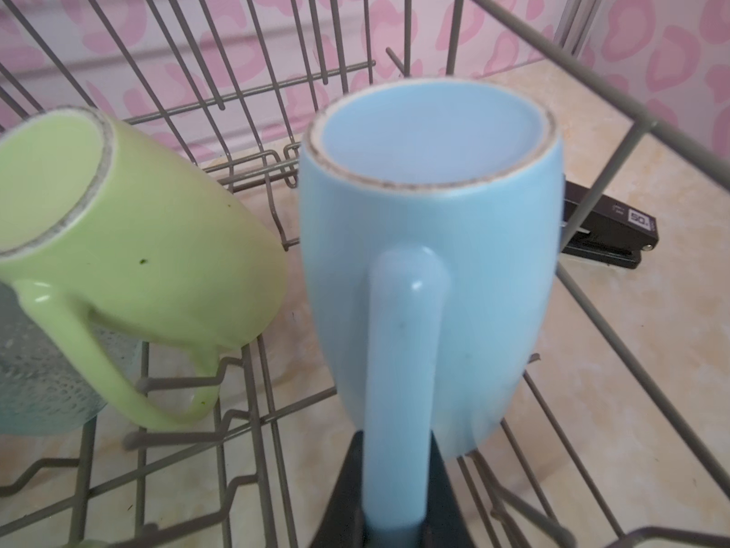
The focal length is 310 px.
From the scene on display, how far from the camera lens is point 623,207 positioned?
225 millimetres

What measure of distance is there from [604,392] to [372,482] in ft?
0.689

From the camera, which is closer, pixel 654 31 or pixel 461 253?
pixel 461 253

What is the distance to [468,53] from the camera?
0.415 metres

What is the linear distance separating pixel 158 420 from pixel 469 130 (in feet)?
0.512

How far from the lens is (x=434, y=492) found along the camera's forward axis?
67mm

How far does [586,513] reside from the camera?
16.2 cm

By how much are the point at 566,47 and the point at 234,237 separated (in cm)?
55.9

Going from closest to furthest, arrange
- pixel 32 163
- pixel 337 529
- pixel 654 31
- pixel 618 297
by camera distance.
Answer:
pixel 337 529 < pixel 32 163 < pixel 618 297 < pixel 654 31

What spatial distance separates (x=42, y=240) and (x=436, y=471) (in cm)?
12.8

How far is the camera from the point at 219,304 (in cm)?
14.6

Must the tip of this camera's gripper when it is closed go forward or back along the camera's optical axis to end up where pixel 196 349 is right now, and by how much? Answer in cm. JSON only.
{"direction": "forward", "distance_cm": 5.8}

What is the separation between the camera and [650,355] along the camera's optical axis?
0.204 metres

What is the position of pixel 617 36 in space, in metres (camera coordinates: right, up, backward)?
(0.352, 0.309, -0.399)

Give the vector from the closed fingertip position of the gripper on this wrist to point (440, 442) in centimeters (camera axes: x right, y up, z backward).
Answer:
(1.8, 0.0, -0.4)

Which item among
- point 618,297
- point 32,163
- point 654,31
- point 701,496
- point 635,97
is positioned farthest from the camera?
point 635,97

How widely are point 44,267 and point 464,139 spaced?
0.418 ft

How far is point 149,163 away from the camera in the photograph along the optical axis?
120mm

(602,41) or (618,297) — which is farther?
(602,41)

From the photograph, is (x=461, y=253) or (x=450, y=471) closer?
(x=461, y=253)

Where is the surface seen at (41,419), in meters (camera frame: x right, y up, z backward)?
(-0.149, -0.063, -0.154)

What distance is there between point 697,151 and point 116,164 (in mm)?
171

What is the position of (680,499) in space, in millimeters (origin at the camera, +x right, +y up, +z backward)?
(182, -122, -161)

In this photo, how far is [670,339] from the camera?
209mm

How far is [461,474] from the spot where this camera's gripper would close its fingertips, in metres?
0.115

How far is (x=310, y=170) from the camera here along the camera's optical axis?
0.069m

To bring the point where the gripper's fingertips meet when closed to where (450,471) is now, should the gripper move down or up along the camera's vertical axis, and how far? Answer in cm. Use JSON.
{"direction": "down", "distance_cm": 6.0}
